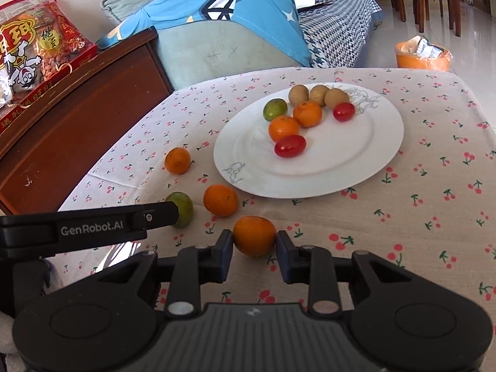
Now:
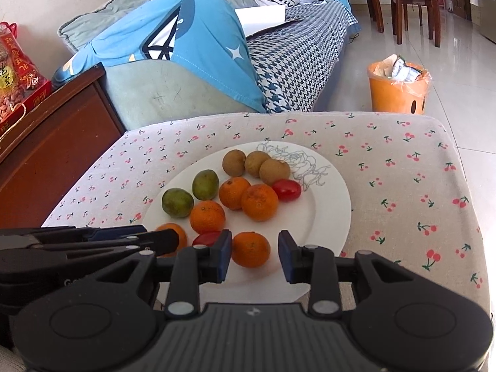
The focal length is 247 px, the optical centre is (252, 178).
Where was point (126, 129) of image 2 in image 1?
[175, 89]
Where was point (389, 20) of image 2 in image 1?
[411, 10]
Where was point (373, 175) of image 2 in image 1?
[413, 106]
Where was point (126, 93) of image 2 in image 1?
[179, 53]
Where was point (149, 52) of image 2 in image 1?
[209, 13]
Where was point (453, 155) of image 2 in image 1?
[473, 98]
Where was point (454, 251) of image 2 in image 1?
[484, 155]
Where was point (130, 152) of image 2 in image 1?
[184, 103]
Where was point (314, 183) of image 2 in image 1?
[369, 107]
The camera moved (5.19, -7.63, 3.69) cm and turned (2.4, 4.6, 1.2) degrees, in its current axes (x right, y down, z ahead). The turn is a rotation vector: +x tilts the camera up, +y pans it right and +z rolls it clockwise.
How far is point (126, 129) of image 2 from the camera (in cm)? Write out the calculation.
Match in image 1: (175, 89)
Lens distortion: too large to triangulate
Estimated depth ≈ 50.5 cm
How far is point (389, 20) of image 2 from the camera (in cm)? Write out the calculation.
Match in image 1: (411, 10)
Lens distortion: too large to triangulate
Estimated depth ≈ 200.4 cm
